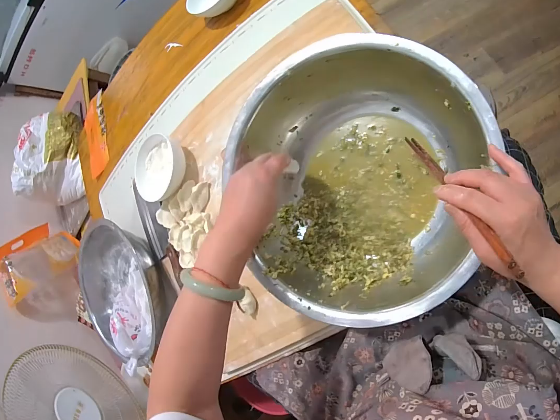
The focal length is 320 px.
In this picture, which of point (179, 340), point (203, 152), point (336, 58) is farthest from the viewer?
point (203, 152)

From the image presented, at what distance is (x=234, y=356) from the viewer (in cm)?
59.1

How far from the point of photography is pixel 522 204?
8.01 inches

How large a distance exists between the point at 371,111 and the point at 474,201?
258mm

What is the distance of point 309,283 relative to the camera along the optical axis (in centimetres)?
41.7

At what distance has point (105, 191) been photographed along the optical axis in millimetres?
827

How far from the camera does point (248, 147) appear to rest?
1.452 feet

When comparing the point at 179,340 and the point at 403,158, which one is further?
the point at 403,158

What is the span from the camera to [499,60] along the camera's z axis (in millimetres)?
775

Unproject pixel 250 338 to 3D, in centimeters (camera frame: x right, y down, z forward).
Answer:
(-6.3, 23.0, 56.0)

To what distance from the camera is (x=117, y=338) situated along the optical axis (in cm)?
61.0

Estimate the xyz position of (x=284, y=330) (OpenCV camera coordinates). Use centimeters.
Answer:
(0.0, 20.7, 53.4)

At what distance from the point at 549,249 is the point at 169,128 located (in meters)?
0.730

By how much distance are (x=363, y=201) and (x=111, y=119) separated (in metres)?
0.775

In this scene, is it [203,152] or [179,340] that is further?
[203,152]

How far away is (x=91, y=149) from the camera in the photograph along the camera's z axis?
2.891 ft

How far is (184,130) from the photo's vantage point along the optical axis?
62.6 cm

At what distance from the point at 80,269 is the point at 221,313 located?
2.171 ft

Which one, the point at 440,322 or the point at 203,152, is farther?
the point at 203,152

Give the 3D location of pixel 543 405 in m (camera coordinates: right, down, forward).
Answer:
(0.200, 0.160, 0.157)

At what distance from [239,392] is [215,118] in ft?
2.697

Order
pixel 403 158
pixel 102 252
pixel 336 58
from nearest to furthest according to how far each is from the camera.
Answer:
pixel 336 58
pixel 403 158
pixel 102 252

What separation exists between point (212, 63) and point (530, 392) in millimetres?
737
